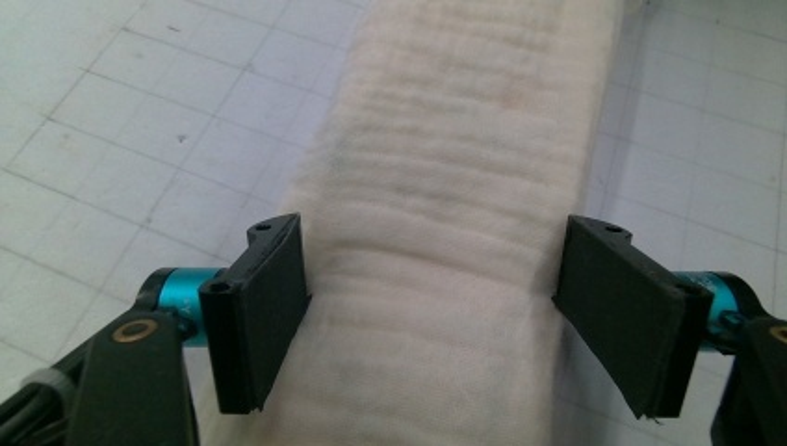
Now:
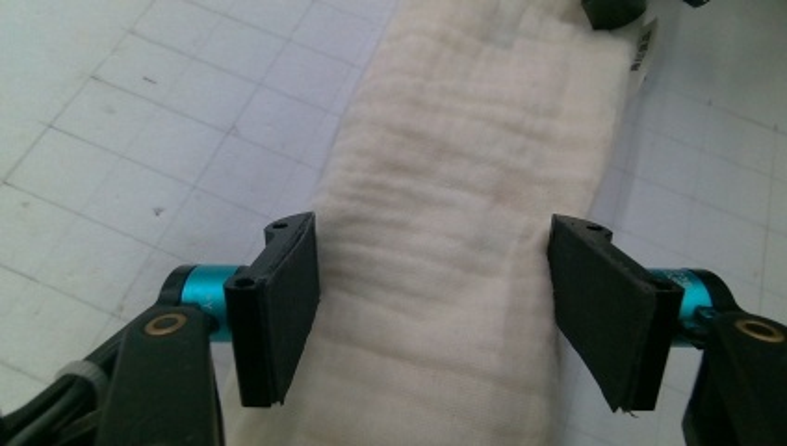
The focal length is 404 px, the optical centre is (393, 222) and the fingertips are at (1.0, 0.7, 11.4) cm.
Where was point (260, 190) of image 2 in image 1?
[274, 117]
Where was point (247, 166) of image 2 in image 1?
[263, 96]
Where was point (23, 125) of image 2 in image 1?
[64, 71]
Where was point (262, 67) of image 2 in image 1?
[274, 13]
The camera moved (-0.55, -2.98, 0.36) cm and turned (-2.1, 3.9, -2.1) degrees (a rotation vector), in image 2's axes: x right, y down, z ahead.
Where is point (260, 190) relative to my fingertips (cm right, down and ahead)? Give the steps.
Match in image 1: (274, 117)
Lens distortion: small
With the camera's turn undone = (274, 117) rotated by (2.1, -3.9, 2.1) degrees = (246, 93)
Shift in y = 93 - 190 = -97 px
Pixels from centre = 93 - 222 = -129 px
Depth = (focal length · move down - pixels from centre · move ahead) / shift = (404 · (-2.98) - (-129) · 0.36) / (-97) = (-1203.92 - (-46.44)) / (-97) = -1157.48 / (-97) = 11.9 cm
Right of the camera = (x - centre x) · depth / focal length = (260 - 393) · 11.9 / 404 = -3.9 cm
Down from the camera = (y - centre y) · depth / focal length = (190 - 222) · 11.9 / 404 = -0.9 cm
From the fingertips = (right, down, depth) - fingertips = (-3.9, -0.9, 11.9) - (1.0, 0.7, 11.4) = (-4.9, -1.6, 0.5) cm
If I closed now, would that point be between the fingertips? maybe
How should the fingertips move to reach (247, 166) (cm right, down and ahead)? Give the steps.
Match in image 1: (263, 96)
Lens distortion: small
With the camera's turn undone = (263, 96) rotated by (2.1, -3.9, 2.1) degrees = (235, 71)
Shift in y = 71 - 166 = -95 px
Pixels from centre = 71 - 222 = -151 px
Depth = (focal length · move down - pixels from centre · move ahead) / shift = (404 · (-2.98) - (-151) · 0.36) / (-95) = (-1203.92 - (-54.36)) / (-95) = -1149.56 / (-95) = 12.1 cm
Right of the camera = (x - centre x) · depth / focal length = (247 - 393) · 12.1 / 404 = -4.4 cm
Down from the camera = (y - centre y) · depth / focal length = (166 - 222) · 12.1 / 404 = -1.7 cm
From the fingertips = (right, down, depth) - fingertips = (-4.4, -1.7, 12.1) - (1.0, 0.7, 11.4) = (-5.4, -2.4, 0.7) cm
If I closed now, would that point be between the fingertips? no
